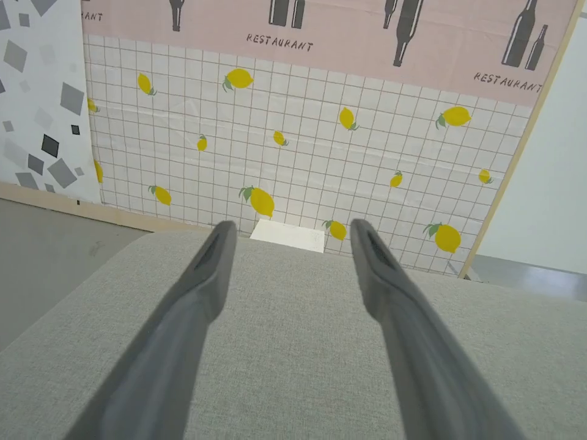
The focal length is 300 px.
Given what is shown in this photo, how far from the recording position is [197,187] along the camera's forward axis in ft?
3.146

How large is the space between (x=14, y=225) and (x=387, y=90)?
129.3 cm

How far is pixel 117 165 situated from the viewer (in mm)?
954

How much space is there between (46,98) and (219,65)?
1.908ft

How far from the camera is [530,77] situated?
0.735m

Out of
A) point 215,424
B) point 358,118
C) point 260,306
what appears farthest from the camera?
point 358,118

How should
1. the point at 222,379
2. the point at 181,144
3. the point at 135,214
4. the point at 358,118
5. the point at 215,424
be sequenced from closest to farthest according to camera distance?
the point at 215,424 < the point at 222,379 < the point at 358,118 < the point at 181,144 < the point at 135,214

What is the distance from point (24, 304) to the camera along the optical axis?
71.8cm

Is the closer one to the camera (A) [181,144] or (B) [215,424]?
(B) [215,424]

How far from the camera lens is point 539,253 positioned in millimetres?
1112

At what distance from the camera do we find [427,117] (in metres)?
0.799

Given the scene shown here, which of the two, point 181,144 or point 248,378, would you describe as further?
point 181,144

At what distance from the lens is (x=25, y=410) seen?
0.208 metres

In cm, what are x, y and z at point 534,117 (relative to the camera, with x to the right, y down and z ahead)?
(62.2, -26.6, 77.0)

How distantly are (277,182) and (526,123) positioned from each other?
0.686 m

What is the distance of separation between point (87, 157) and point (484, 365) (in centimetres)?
114.3

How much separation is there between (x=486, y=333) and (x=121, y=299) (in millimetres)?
408

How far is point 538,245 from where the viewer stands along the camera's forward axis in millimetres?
1100

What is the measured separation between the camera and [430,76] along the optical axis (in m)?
0.757

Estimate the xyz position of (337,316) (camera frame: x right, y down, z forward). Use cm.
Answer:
(4.7, 10.5, 33.3)

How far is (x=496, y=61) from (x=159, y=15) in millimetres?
866

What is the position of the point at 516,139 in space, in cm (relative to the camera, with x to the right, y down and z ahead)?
(59.2, -21.4, 79.8)

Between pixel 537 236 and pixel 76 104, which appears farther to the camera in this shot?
pixel 537 236
